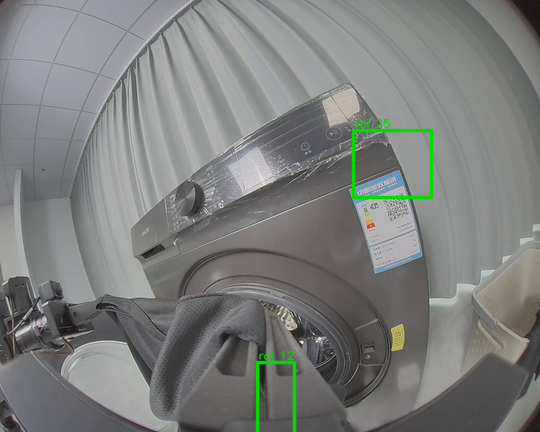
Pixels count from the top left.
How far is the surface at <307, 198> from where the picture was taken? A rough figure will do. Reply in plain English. It's 20 cm away.
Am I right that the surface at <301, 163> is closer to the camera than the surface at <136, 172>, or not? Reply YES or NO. YES
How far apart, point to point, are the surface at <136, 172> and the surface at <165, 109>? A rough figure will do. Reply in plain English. That's roughly 53 cm.
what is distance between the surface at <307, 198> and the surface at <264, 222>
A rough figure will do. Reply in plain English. Approximately 7 cm.
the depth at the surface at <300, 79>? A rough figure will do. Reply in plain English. Roughly 73 cm from the viewpoint.
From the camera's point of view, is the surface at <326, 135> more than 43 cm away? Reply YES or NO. NO
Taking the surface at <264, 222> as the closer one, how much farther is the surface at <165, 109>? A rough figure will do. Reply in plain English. Close to 74 cm.
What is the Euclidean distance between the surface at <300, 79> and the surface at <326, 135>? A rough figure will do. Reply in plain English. Looks like 83 cm.
